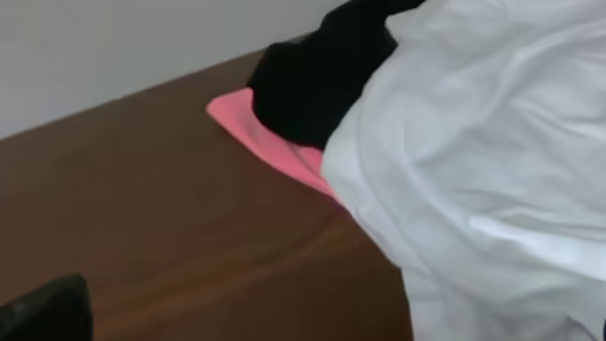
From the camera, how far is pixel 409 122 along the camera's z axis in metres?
0.363

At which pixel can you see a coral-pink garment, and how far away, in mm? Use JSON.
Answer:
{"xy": [265, 131], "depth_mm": 439}

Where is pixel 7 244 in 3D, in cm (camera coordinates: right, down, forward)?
(-23.2, 5.7, 43.8)

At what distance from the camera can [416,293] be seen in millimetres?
287

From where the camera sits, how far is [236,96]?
477mm

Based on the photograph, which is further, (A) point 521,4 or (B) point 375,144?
(A) point 521,4

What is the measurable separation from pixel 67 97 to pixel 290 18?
0.254 m

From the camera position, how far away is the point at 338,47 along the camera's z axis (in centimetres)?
46.6

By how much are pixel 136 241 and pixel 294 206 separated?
0.394ft

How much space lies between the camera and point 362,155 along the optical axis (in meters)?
0.356

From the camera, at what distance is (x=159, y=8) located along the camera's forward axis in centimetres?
54.4

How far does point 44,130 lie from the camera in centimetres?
58.1

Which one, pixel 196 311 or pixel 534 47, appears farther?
pixel 534 47

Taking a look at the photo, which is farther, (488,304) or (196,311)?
(196,311)

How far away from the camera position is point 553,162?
0.320 metres

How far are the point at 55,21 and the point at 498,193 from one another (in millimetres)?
454

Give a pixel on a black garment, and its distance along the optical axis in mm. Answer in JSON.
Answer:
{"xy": [319, 67], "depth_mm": 447}

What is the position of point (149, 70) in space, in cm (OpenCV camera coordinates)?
(-16.5, -11.0, 57.9)

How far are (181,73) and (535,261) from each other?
0.445m
